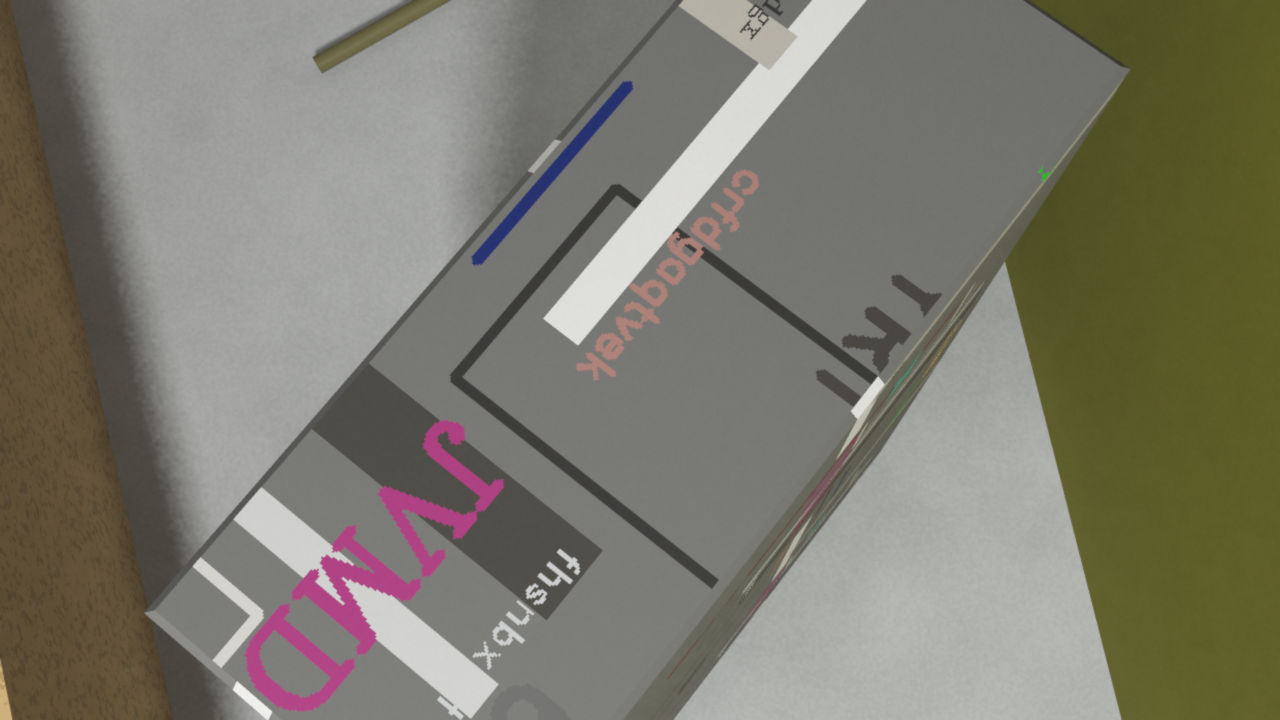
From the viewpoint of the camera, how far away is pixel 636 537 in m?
0.126

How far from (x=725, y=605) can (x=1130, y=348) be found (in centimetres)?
12.4

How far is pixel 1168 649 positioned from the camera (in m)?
0.255

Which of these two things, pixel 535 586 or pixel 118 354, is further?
pixel 118 354

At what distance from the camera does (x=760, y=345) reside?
130 millimetres

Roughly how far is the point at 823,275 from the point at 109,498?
0.662 ft

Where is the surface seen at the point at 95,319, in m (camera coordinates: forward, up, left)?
(0.311, 0.008, 0.110)

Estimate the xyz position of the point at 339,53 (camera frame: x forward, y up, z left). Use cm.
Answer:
(32.2, 6.4, 6.3)

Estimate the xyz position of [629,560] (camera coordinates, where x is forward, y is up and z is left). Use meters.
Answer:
(0.126, -0.016, 0.001)

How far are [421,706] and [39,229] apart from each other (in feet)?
0.692

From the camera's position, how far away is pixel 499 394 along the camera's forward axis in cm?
12.9

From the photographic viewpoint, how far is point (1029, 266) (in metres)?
0.295

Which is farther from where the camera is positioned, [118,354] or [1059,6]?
[118,354]

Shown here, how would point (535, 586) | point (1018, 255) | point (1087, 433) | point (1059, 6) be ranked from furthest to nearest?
point (1018, 255), point (1087, 433), point (1059, 6), point (535, 586)

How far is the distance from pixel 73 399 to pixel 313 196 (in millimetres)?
63

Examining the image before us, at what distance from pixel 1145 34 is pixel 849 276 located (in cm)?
10.9

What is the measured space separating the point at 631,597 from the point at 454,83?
0.216 metres

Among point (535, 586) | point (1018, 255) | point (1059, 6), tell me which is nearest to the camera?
point (535, 586)

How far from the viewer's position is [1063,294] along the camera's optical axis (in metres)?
0.277

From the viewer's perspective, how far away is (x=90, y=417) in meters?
0.297

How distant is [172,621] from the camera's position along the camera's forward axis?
125 millimetres

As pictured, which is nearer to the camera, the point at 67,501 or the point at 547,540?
the point at 547,540

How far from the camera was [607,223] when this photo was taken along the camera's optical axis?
0.133 m
